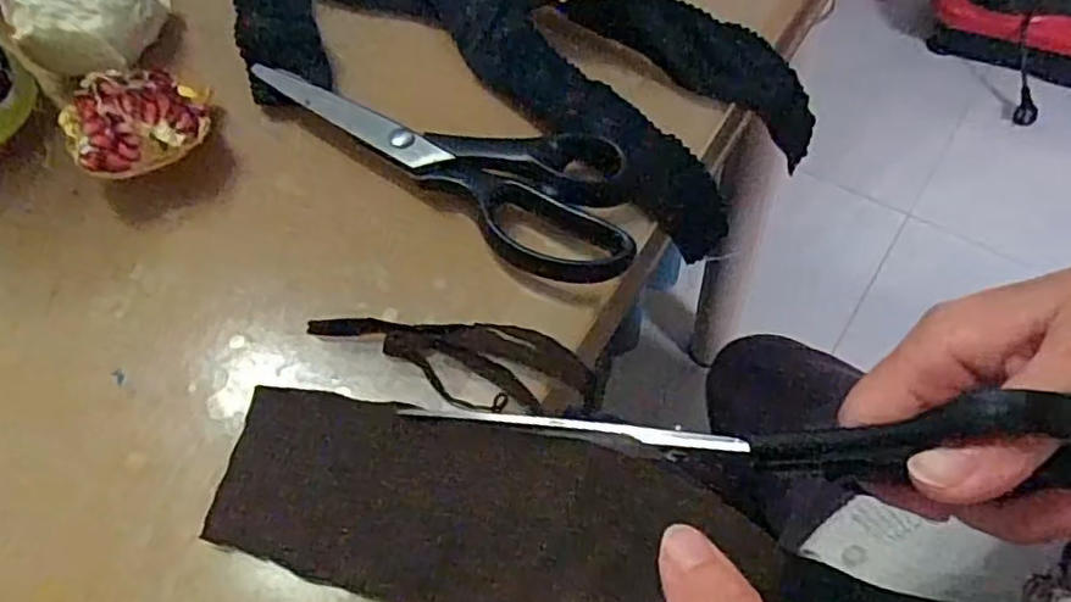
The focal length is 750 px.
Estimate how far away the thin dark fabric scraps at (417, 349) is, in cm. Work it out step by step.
Edge pixels: (306, 332), (575, 354)
Real span parallel to the image plane ≈ 10.7 cm
Apparent span = √((575 − 306)² + (354 − 332)²) = 270 px
Distance = focal length × real span ÷ apparent span = 750 × 10.7 ÷ 270 = 29.7 cm
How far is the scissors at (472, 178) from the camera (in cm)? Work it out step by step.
Edge pixels: (251, 71), (621, 153)
Real span parallel to the image plane ≈ 17.5 cm
Apparent span = √((621 − 251)² + (153 − 71)²) = 379 px
Distance = focal length × real span ÷ apparent span = 750 × 17.5 ÷ 379 = 34.6 cm
